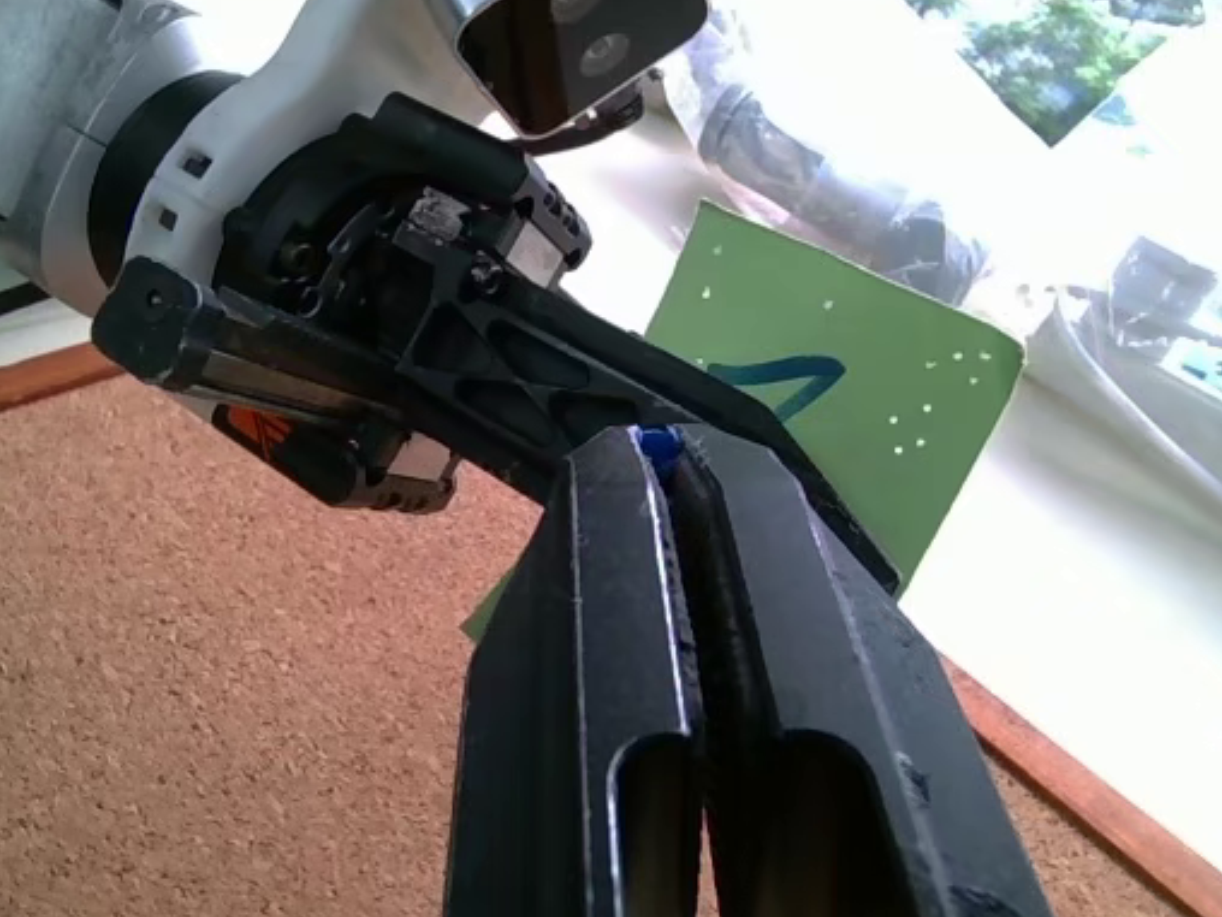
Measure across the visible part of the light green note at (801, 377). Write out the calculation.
Actual size: about 5.4 cm
Edges: (661, 301), (970, 469)
Size in the image = sqrt((970 - 661)^2 + (469 - 301)^2) = 352 px
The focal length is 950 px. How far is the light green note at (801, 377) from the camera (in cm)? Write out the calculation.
Depth = focal length * actual size / size in the image = 950 * 5.4 / 352 = 14.6 cm
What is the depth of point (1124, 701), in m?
0.309
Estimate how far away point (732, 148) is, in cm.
44.1
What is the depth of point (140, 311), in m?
0.133
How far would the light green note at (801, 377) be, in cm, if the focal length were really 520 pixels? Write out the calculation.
Depth = focal length * actual size / size in the image = 520 * 5.4 / 352 = 8.0 cm
